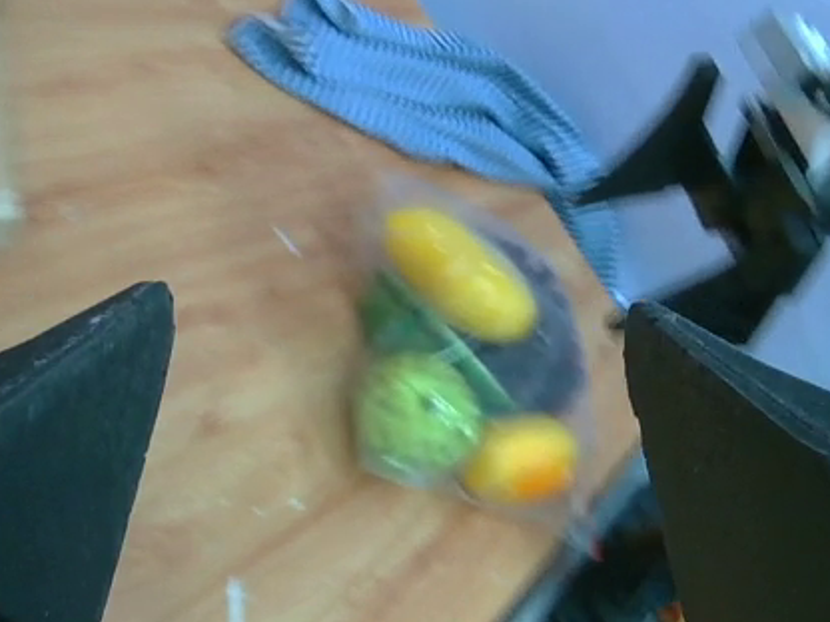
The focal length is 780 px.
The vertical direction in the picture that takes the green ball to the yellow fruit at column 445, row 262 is up.
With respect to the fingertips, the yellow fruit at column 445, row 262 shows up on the right side of the frame.
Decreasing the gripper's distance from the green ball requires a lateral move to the right.
